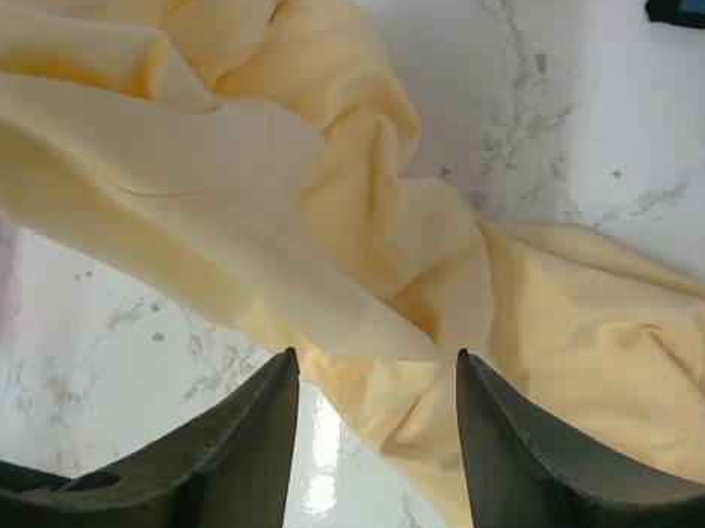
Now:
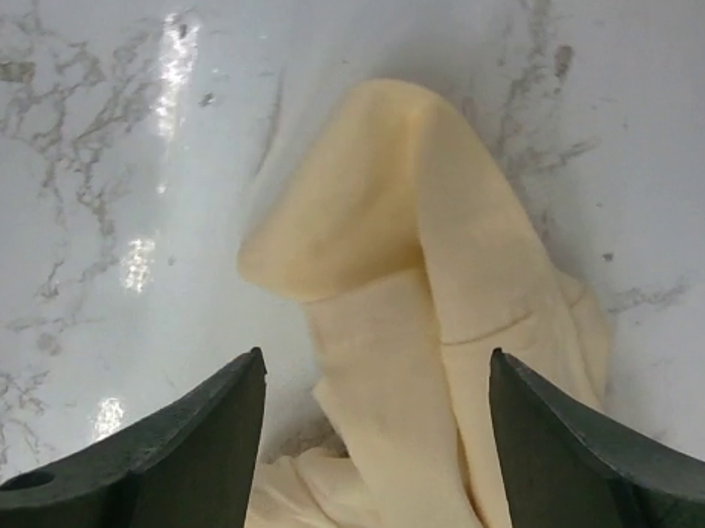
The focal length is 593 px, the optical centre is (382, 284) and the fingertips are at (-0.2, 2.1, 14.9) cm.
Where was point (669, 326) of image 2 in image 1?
[686, 216]
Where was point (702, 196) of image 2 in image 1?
[669, 116]
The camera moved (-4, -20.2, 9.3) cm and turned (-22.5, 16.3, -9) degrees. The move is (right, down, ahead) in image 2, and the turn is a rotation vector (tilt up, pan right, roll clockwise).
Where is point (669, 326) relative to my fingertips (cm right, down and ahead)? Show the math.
Match in image 1: (686, 216)
Lens distortion: small
Corrected for the turn = (686, 216) rotated by (22.5, -16.3, 9) degrees = (541, 15)
Parallax in y = 15 − 326 = -311 px
Pixels from centre = 15 − 284 = -269 px
Depth = (focal length × move down − pixels from centre × move ahead) ÷ parallax = (593 × (-20.2) − (-269) × 9.3) ÷ (-311) = (-11978.6 − (-2501.7)) ÷ (-311) = -9476.9 ÷ (-311) = 30.5 cm
Right of the camera = (x − centre x) × depth ÷ focal length = (669 − 382) × 30.5 ÷ 593 = 14.8 cm
Down from the camera = (y − centre y) × depth ÷ focal length = (326 − 284) × 30.5 ÷ 593 = 2.2 cm
Offset = (right, down, depth) − fingertips = (14.8, 2.2, 30.5) − (-0.2, 2.1, 14.9) = (15.0, 0.1, 15.6) cm
If I closed now, would that point be between the fingertips? no
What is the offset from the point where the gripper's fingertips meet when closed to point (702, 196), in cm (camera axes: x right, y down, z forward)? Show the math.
Match in image 1: (669, 116)
Lens distortion: small
Corrected for the turn = (669, 116) rotated by (22.5, -16.3, 9) degrees = (557, -104)
Parallax in y = -104 − 196 = -300 px
Pixels from centre = -104 − 284 = -388 px
Depth = (focal length × move down − pixels from centre × move ahead) ÷ parallax = (593 × (-20.2) − (-388) × 9.3) ÷ (-300) = (-11978.6 − (-3608.4)) ÷ (-300) = -8370.2 ÷ (-300) = 27.9 cm
Right of the camera ≈ 15.2 cm
Down from the camera ≈ -4.2 cm
Offset = (right, down, depth) − fingertips = (15.2, -4.2, 27.9) − (-0.2, 2.1, 14.9) = (15.4, -6.3, 13.0) cm
If I closed now, would that point be between the fingertips? no
